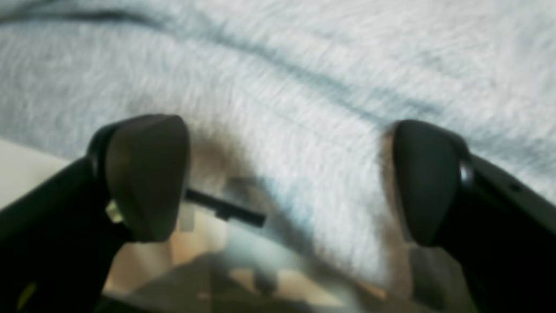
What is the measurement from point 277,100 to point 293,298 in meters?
0.089

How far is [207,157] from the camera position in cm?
13.1

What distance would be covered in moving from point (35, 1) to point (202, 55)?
0.276ft

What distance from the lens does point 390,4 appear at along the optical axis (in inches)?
4.53

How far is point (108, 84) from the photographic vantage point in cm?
13.8

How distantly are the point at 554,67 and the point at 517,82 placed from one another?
1.4cm

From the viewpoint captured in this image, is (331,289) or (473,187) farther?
(331,289)

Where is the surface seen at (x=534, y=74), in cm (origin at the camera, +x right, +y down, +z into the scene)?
(9.8, -3.1, 10.8)

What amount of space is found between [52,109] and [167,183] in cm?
10.1

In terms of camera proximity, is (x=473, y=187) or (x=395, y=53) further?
(x=395, y=53)

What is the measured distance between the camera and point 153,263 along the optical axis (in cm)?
14.4

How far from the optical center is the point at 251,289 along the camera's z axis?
0.137 metres

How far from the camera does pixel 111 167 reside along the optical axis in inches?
2.60

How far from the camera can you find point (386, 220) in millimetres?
118

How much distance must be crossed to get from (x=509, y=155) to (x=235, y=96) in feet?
0.365

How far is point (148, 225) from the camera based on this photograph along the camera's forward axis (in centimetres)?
7.5

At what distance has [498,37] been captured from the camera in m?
0.109

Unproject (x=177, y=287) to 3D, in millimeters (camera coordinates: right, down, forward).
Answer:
(-49, 64, 144)

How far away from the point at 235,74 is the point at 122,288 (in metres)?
0.120

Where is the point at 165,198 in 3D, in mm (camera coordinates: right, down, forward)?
(-31, 12, 83)

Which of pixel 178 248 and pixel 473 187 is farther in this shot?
pixel 178 248
